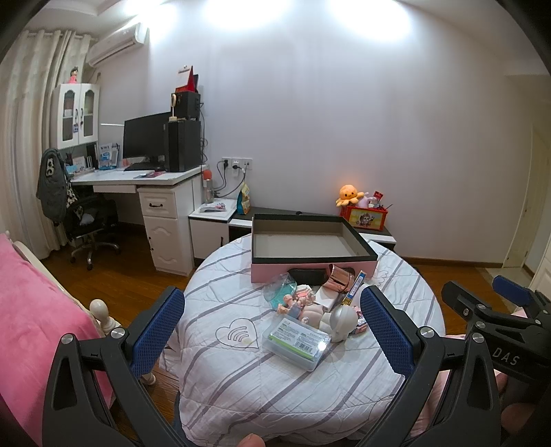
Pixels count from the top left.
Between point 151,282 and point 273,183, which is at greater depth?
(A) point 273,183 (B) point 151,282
A
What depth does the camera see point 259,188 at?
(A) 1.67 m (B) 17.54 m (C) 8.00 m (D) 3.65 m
A
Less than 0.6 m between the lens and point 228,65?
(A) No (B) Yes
A
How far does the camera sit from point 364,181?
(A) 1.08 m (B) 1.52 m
B
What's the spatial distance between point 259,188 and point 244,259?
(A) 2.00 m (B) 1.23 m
B
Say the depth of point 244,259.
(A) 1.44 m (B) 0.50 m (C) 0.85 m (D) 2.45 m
B
